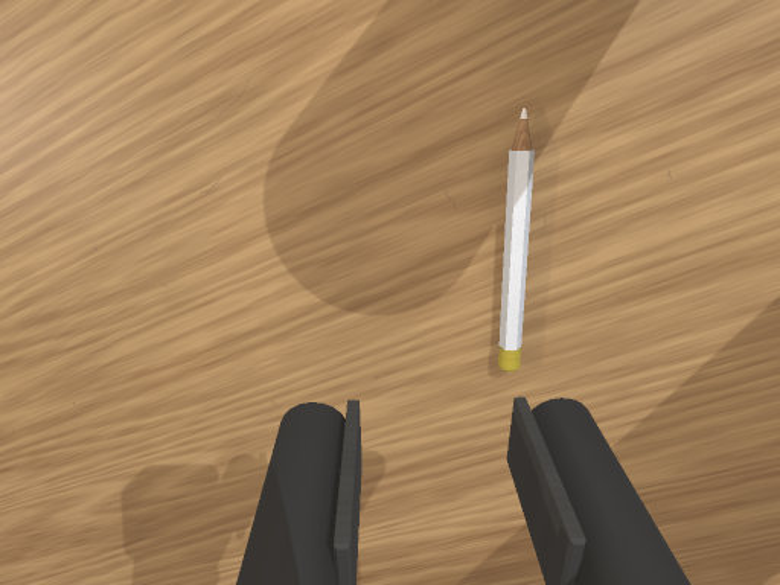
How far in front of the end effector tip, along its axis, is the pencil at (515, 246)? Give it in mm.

~79 mm

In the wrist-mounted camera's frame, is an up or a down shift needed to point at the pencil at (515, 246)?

up

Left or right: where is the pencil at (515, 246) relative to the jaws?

right

